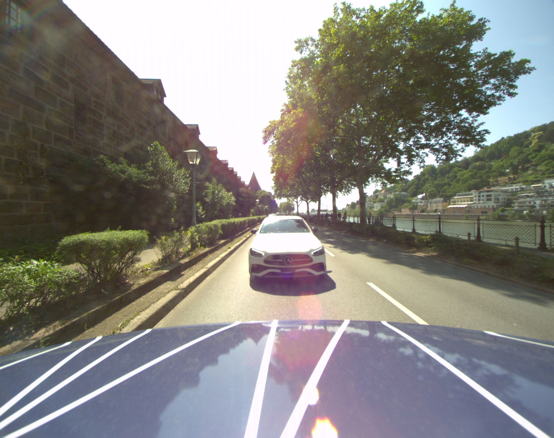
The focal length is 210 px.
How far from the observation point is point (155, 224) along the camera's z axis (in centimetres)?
1108

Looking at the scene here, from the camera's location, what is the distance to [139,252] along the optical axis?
3779 mm

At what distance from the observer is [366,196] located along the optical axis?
22964 mm

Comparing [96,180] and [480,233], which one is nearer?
[96,180]

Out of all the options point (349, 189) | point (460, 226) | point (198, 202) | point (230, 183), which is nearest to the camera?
point (460, 226)

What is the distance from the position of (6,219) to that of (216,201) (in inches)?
535

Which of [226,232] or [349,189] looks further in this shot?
[349,189]

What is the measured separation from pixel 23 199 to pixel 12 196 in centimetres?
29

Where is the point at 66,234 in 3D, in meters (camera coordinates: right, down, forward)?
(-7.84, 0.58, 7.85)

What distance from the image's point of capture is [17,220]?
632 centimetres

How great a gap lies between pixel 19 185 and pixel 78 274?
5900 millimetres

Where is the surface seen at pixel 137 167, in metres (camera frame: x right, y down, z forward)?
(-7.80, -2.88, 11.75)

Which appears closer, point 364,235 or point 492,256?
point 492,256

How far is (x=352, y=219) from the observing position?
34909 mm

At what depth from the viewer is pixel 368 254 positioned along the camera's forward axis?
8.56m

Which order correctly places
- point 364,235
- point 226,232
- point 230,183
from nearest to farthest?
point 226,232, point 364,235, point 230,183

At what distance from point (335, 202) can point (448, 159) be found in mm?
14012

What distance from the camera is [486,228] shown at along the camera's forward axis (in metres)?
10.1

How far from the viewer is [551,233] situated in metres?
7.93

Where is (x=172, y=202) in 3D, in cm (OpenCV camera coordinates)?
(-613, -98, 1237)

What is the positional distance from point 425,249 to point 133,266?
9.70 metres

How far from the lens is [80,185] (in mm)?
8141

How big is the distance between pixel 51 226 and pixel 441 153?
83.1ft
